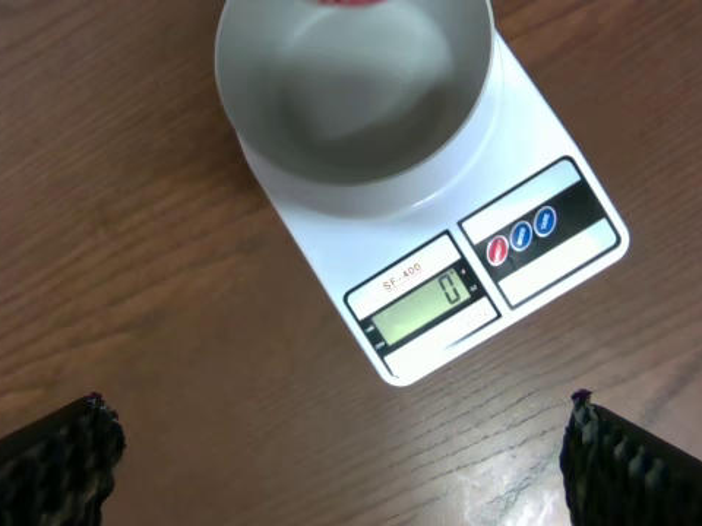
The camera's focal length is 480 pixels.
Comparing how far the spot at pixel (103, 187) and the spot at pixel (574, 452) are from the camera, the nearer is the spot at pixel (574, 452).
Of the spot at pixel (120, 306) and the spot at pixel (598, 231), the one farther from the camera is the spot at pixel (120, 306).
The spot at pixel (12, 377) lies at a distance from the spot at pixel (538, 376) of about 33.0 centimeters.
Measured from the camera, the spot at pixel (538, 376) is 26.5 centimeters away.
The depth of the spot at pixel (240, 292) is 28.9 centimeters.
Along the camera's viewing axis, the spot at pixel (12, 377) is 30.7 centimeters out.
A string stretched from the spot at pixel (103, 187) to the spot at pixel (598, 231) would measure 29.6 centimeters.
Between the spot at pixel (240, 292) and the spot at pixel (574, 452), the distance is 22.3 centimeters.
